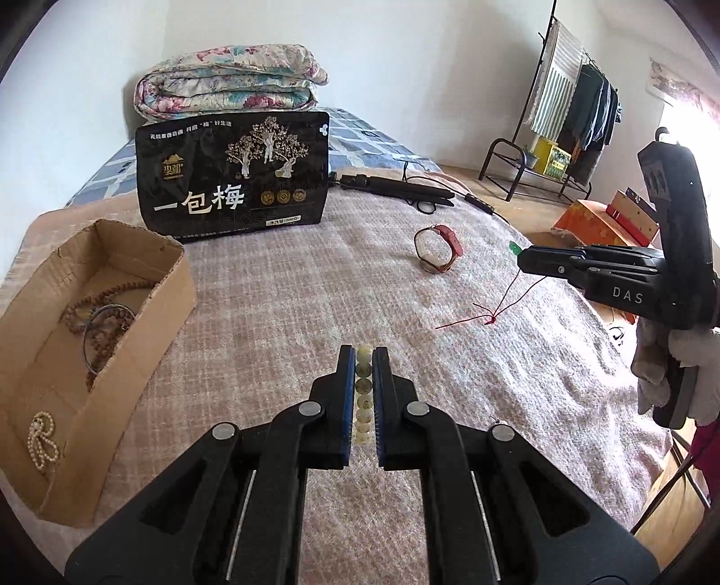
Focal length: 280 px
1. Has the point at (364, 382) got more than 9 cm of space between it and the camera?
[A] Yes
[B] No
A
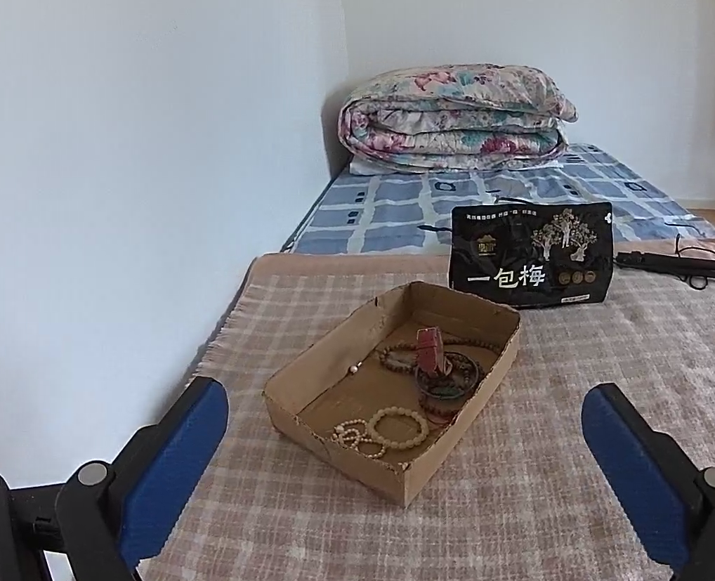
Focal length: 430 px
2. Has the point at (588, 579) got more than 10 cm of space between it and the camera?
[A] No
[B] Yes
B
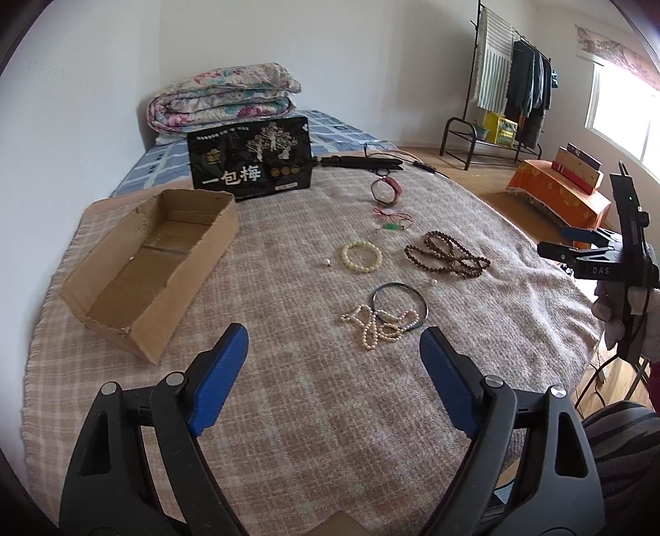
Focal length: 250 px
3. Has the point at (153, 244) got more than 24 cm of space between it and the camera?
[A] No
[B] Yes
B
